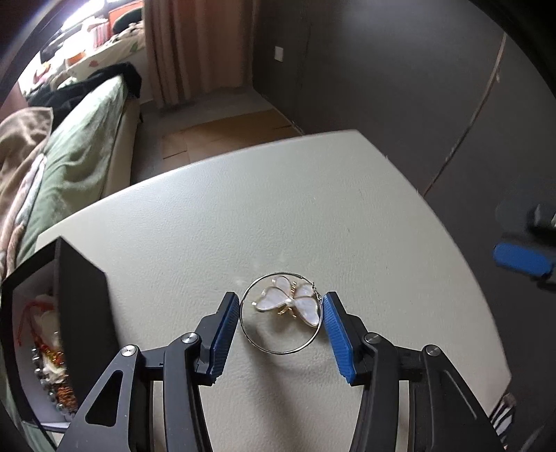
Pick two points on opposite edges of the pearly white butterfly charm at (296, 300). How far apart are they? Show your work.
Actual size ≈ 3.5 cm
Opposite edges: (263, 291), (317, 307)
Size in the image = sqrt((317 - 263)^2 + (307 - 291)^2) = 56 px
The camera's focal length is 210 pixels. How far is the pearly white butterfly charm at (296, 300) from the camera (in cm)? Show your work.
Distance = focal length * actual size / size in the image = 210 * 3.5 / 56 = 13.1 cm
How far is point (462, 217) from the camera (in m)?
0.393
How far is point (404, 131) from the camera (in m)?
0.470
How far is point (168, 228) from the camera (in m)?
0.152
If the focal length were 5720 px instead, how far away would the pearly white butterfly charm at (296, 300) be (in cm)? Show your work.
Distance = focal length * actual size / size in the image = 5720 * 3.5 / 56 = 357.5 cm
